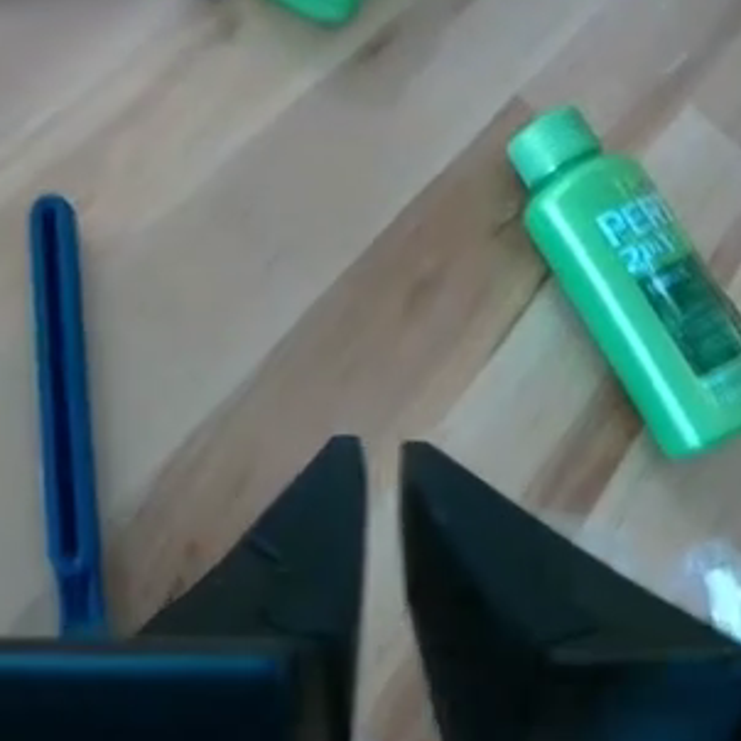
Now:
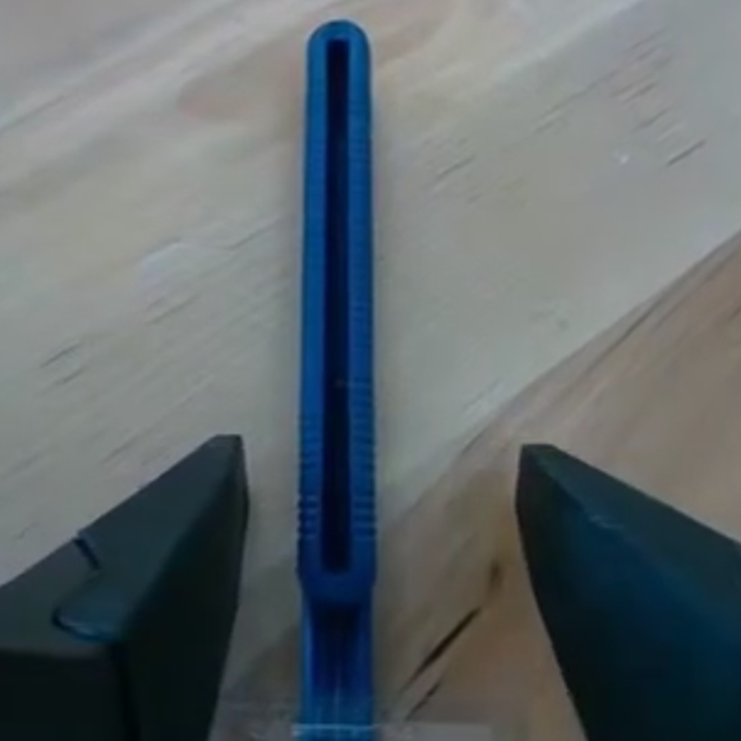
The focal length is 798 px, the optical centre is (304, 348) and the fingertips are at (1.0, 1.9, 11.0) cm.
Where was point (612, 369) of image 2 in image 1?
[255, 397]
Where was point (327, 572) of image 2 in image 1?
[64, 557]
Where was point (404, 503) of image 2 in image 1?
[127, 516]
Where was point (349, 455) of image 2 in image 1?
[74, 484]
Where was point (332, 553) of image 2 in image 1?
[67, 545]
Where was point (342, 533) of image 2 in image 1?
[72, 533]
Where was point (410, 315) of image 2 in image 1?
[114, 394]
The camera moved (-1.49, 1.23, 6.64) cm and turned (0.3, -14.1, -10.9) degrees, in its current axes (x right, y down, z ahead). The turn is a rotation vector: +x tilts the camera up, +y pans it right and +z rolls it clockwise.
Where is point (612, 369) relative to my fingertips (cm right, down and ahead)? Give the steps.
In image 1: (255, 397)
Lens distortion: small
Without the rotation = (255, 397) rotated by (-0.3, 14.1, 10.9) degrees = (443, 410)
Shift in x = 443 − 612 = -169 px
Pixels from centre = 443 − 304 = 139 px
Depth = (focal length × move right − pixels from centre × move ahead) ÷ shift = (798 × (-1.49) − 139 × 6.64) ÷ (-169) = (-1189.02 − 922.96) ÷ (-169) = -2111.98 ÷ (-169) = 12.5 cm
Right of the camera = (x − centre x) × depth ÷ focal length = (612 − 304) × 12.5 ÷ 798 = 4.8 cm
Down from the camera = (y − centre y) × depth ÷ focal length = (369 − 348) × 12.5 ÷ 798 = 0.3 cm
Offset = (right, down, depth) − fingertips = (4.8, 0.3, 12.5) − (1.0, 1.9, 11.0) = (3.8, -1.6, 1.5) cm
Between the fingers? no
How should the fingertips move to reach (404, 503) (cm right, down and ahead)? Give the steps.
In image 1: (127, 516)
Lens distortion: small
Without the rotation = (127, 516) rotated by (-0.3, 14.1, 10.9) degrees = (297, 498)
Shift in x = 297 − 404 = -107 px
Pixels from centre = 297 − 304 = -7 px
Depth = (focal length × move right − pixels from centre × move ahead) ÷ shift = (798 × (-1.49) − (-7) × 6.64) ÷ (-107) = (-1189.02 − (-46.48)) ÷ (-107) = -1142.54 ÷ (-107) = 10.7 cm
Right of the camera = (x − centre x) × depth ÷ focal length = (404 − 304) × 10.7 ÷ 798 = 1.3 cm
Down from the camera = (y − centre y) × depth ÷ focal length = (503 − 348) × 10.7 ÷ 798 = 2.1 cm
Offset = (right, down, depth) − fingertips = (1.3, 2.1, 10.7) − (1.0, 1.9, 11.0) = (0.3, 0.2, -0.3) cm
Between the fingers? yes
